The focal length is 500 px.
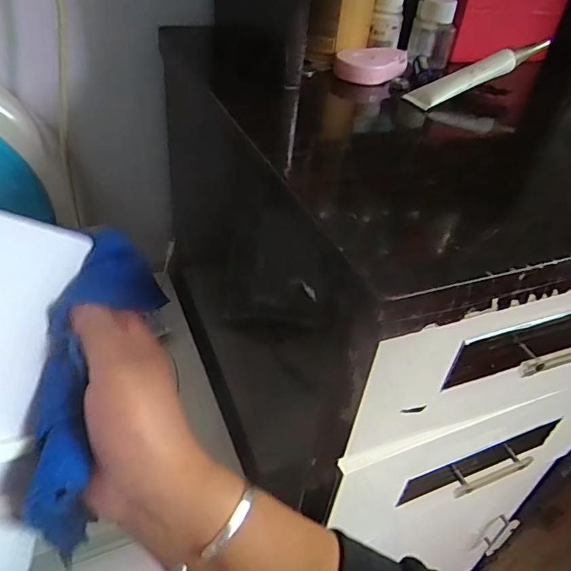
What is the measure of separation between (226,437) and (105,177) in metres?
0.34

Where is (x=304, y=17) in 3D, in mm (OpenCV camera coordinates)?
(14, -193, 359)

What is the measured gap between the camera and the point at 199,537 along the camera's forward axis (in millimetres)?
254

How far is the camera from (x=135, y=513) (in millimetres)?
257

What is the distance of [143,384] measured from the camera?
0.842 ft

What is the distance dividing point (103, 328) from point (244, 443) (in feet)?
0.94

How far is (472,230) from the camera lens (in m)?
0.76

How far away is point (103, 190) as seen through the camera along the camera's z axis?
0.61m

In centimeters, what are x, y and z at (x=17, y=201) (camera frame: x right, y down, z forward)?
(-28.0, -8.8, 51.8)

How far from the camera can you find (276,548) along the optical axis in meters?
0.27

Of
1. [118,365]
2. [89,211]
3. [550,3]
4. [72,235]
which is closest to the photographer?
[118,365]

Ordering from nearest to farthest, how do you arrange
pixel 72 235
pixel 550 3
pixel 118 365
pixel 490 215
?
pixel 118 365 → pixel 72 235 → pixel 550 3 → pixel 490 215

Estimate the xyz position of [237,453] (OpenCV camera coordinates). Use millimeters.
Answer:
(-49, 169, 501)

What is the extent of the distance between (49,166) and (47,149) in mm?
18

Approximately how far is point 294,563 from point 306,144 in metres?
0.36

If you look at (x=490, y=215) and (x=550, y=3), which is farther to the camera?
(x=490, y=215)

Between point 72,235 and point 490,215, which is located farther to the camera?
point 490,215

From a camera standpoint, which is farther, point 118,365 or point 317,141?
point 317,141

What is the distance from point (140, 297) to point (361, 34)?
307 millimetres

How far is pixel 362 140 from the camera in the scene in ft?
1.76

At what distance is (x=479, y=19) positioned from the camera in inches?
21.85

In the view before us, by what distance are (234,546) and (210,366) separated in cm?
32.6

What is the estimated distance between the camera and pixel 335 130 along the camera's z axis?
1.650ft
